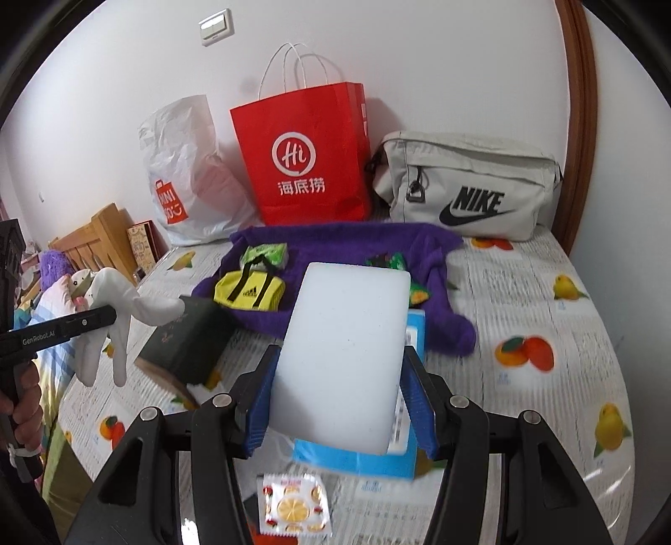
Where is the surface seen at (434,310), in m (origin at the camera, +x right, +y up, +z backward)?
(0.103, -0.027, -0.270)

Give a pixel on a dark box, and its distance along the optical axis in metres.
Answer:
(184, 340), 0.247 metres

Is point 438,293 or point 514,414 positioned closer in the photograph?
point 514,414

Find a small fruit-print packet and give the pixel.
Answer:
[295, 505]

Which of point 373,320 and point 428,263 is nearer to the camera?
point 373,320

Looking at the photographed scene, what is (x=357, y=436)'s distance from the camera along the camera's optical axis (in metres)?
0.087

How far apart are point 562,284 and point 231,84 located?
0.777 meters

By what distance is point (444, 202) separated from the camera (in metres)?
0.393

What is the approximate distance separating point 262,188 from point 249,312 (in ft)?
0.965

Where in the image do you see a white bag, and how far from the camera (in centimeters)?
(188, 176), 39.5 centimeters

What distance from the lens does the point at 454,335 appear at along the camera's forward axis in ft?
0.855

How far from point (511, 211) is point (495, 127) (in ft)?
0.683

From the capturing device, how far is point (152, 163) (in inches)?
14.90

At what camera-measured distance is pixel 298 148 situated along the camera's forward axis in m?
0.404

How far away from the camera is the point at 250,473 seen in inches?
7.40

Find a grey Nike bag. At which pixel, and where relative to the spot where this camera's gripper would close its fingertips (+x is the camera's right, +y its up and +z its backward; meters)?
[466,184], offset (0.205, 0.202, -0.238)

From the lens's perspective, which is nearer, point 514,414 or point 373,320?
point 373,320

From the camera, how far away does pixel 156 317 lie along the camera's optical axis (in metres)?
0.194

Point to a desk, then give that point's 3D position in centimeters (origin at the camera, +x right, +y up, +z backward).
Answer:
(545, 293), at (30.8, -1.3, -30.0)

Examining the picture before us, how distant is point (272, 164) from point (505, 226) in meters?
0.441

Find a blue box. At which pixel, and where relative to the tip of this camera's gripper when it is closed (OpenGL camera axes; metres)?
[357,461], offset (0.010, -0.085, -0.019)

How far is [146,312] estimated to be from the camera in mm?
192

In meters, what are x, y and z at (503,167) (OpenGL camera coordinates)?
(0.279, 0.203, -0.345)
